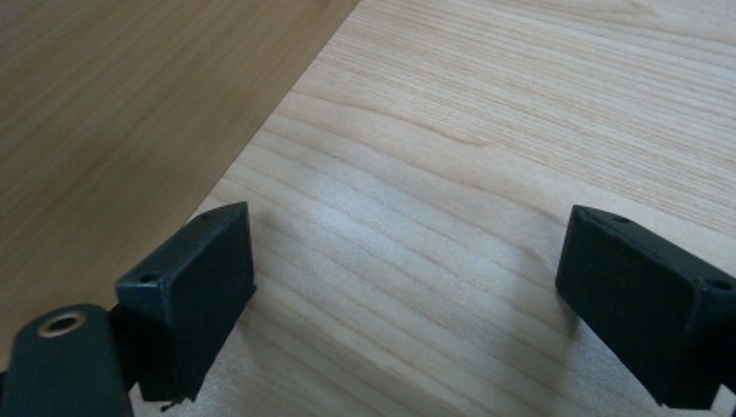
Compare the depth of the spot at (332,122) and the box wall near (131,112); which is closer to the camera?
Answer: the box wall near (131,112)
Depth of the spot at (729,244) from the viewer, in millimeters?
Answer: 105 millimeters
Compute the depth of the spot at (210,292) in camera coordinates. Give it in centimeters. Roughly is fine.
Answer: 7 centimeters
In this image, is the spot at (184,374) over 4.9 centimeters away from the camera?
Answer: yes
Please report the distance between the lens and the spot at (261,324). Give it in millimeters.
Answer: 96 millimeters
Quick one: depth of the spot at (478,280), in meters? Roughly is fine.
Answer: 0.10 meters
